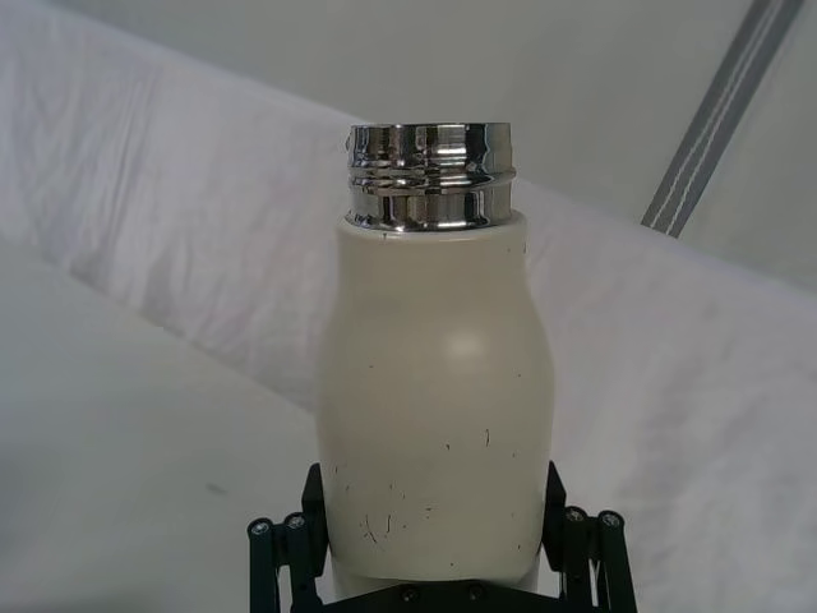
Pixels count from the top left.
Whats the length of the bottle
11.2 cm
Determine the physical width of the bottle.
5.9 cm
